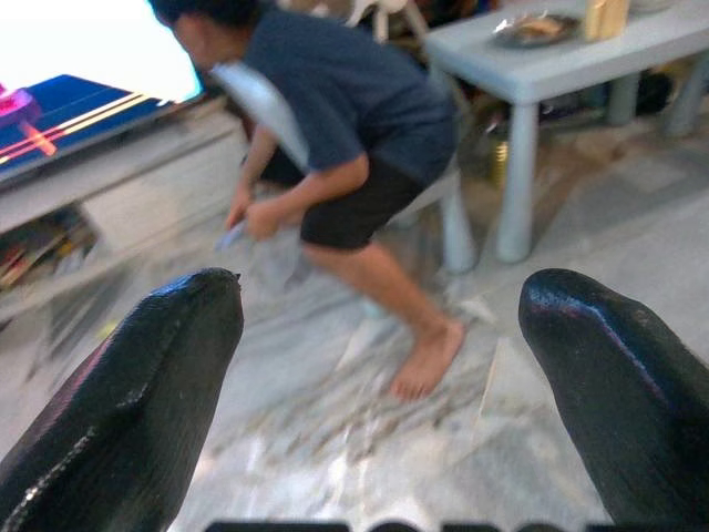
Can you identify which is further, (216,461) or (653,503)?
(216,461)

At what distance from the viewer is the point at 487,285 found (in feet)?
3.657

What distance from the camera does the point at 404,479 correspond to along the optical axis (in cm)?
81.6

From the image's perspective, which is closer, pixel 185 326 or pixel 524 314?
pixel 185 326

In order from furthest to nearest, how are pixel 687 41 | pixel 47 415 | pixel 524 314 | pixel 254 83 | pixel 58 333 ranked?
1. pixel 58 333
2. pixel 687 41
3. pixel 254 83
4. pixel 524 314
5. pixel 47 415

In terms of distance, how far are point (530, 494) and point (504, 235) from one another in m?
0.589

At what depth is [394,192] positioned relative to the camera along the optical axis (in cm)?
87.9

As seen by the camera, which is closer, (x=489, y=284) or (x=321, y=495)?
(x=321, y=495)

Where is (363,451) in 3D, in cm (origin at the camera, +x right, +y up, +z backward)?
(1.0, -35.3, -86.4)

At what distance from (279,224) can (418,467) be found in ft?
1.747

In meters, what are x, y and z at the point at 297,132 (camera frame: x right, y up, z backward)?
(-0.106, 0.234, -0.781)

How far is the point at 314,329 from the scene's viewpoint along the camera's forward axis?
1.093 m

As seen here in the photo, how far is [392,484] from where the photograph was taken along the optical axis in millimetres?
813

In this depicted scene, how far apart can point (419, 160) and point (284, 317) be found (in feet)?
1.697

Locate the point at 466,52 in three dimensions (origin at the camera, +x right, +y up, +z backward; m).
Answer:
(0.253, 0.501, -1.048)

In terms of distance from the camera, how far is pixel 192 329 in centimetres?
7.5

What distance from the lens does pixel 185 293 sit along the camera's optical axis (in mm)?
81

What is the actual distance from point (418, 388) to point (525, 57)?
0.747 meters

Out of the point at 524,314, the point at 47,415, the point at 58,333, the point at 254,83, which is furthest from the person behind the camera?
the point at 58,333

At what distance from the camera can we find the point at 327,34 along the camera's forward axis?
0.776 meters

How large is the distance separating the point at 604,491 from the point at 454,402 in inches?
34.53

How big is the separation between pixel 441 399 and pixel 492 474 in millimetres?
170

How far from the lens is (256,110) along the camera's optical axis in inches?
31.31
